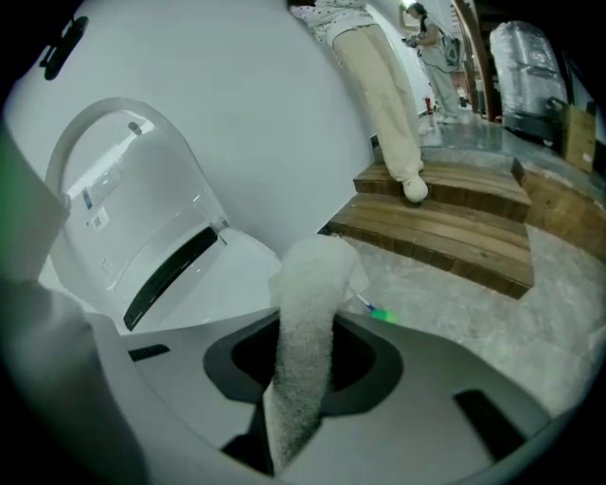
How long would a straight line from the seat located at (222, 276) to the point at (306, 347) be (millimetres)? 187 millimetres
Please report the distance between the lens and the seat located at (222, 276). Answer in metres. 0.211 metres
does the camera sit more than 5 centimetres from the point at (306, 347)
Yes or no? Yes
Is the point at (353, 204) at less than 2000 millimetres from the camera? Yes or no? Yes
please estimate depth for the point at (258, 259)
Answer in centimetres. 21.7 centimetres
